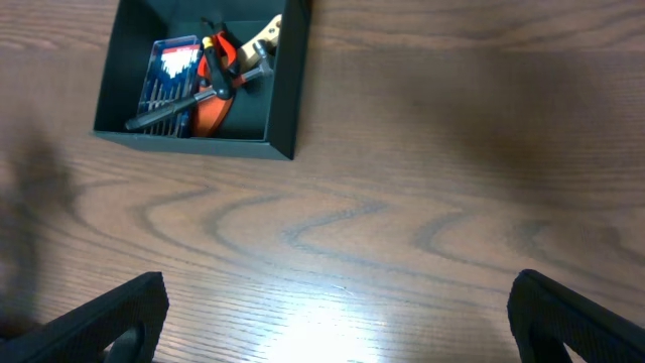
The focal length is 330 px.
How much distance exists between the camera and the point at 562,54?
337 millimetres

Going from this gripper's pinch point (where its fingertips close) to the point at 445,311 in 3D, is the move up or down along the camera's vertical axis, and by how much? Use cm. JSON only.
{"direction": "down", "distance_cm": 9.2}

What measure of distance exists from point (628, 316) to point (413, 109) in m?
0.270

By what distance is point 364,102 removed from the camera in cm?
36.7

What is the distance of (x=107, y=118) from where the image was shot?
0.349 meters

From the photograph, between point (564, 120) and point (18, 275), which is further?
point (18, 275)

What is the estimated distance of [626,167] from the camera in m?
0.309

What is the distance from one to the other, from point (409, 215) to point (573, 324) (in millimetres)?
270

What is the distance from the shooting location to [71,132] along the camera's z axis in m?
0.435

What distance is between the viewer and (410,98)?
358 mm

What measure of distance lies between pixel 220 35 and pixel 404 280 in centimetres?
34.6

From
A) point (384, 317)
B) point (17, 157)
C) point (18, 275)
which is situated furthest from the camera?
point (17, 157)

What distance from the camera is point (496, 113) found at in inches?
13.34

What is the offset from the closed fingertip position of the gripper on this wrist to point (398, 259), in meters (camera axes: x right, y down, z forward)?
(0.080, 0.046, 0.237)

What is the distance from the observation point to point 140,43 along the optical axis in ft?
1.269

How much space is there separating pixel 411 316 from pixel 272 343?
0.146 m

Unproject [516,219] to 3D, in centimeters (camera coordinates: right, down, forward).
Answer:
(19.3, 3.8, 31.8)

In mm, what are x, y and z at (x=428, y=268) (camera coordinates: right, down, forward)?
(109, 88, 325)

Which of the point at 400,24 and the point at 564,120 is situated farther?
the point at 400,24

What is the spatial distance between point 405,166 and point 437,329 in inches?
6.41

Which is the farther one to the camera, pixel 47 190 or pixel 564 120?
pixel 47 190

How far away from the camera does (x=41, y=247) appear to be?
413 mm

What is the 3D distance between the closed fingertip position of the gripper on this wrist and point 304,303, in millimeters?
264

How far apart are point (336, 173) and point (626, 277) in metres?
0.284

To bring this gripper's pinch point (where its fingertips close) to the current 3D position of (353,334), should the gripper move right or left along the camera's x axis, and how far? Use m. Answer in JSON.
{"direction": "right", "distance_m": 0.034}

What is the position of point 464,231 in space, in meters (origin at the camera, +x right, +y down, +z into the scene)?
(0.144, 0.051, 0.325)

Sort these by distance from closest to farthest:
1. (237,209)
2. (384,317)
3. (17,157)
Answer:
(384,317) → (237,209) → (17,157)
